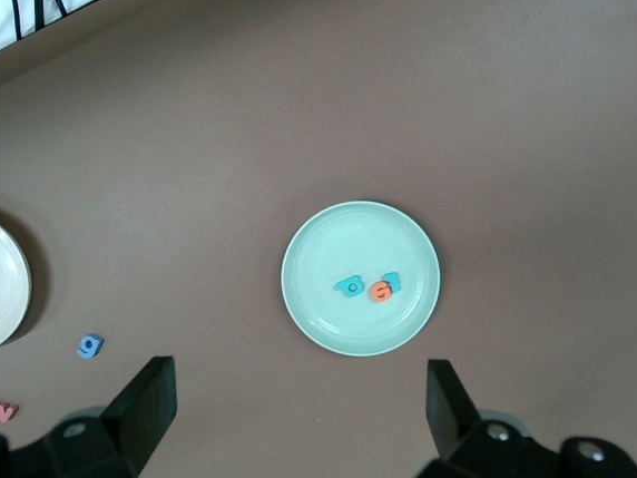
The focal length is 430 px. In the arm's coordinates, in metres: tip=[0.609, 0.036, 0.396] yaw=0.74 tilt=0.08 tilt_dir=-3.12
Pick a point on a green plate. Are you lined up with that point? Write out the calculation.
Green plate: pixel (320, 322)
Spot straight below the gripper: (341, 239)
Gap right in the image ~ -0.030 m
Gap up in the image ~ -0.110 m
Image right, in the arm's axes = (cos(yaw), sin(yaw)) = (cos(0.74), sin(0.74)) = (0.738, 0.674)
Image up, in the arm's axes = (-sin(yaw), cos(yaw)) = (-0.674, 0.738)
Move = gap right * image right + gap up * image up = -0.030 * (0.738, 0.674) + (-0.110) * (-0.674, 0.738) = (0.052, -0.101) m
Goal = tip + move = (0.609, 0.036) + (0.052, -0.101) = (0.661, -0.065) m
Length of the move = sqrt(0.052**2 + (-0.101)**2) = 0.114 m
Lined up (within 0.02 m)? 0.114 >= 0.02, so no
